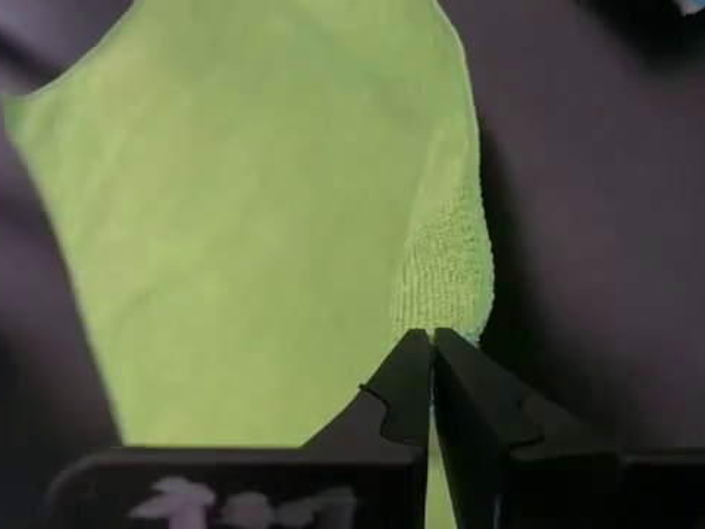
the spot at pixel (319, 234) distance from lens:
9.7 in.
sensor-to-spot at pixel (401, 350) distance:
3.6 in.
the spot at pixel (197, 63) z distance from camera:
12.1 in.
